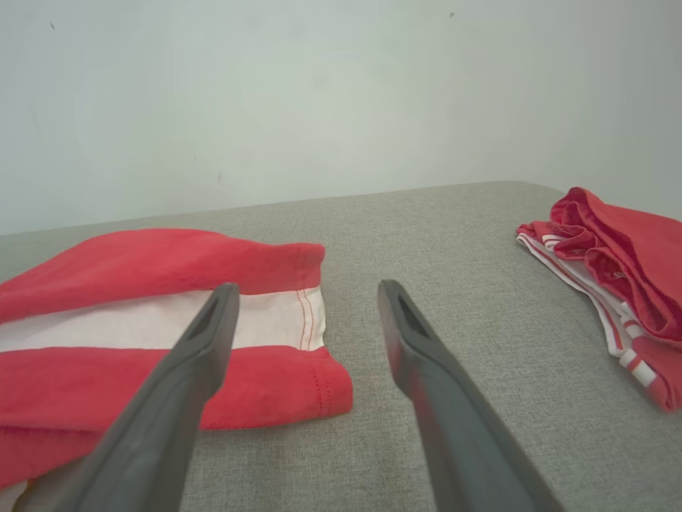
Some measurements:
How far from the camera would you say the garment seen at (99, 342) is? Answer "none" if you can't see it. 174 millimeters
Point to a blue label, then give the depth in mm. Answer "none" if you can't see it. none
Estimate the distance between the camera and point (46, 387). 149 millimeters
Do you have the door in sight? No
